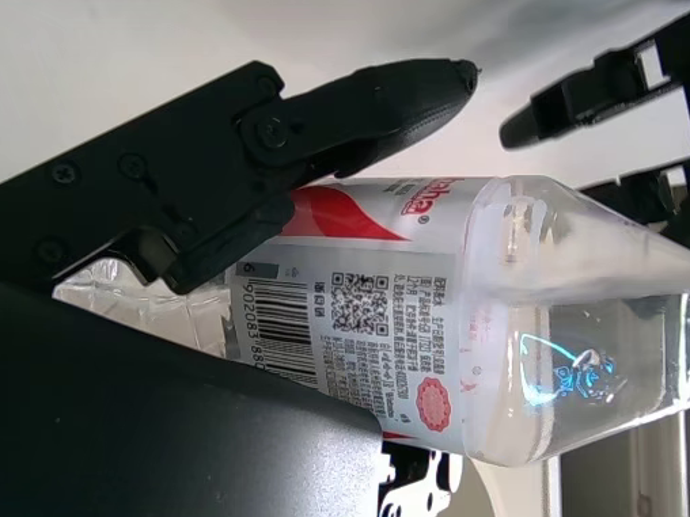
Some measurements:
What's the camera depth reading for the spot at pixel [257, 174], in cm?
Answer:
Around 8.7 cm
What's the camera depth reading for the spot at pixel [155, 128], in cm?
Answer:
Around 8.0 cm
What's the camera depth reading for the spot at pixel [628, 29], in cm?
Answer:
Around 23.2 cm
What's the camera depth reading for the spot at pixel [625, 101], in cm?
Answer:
Around 24.2 cm
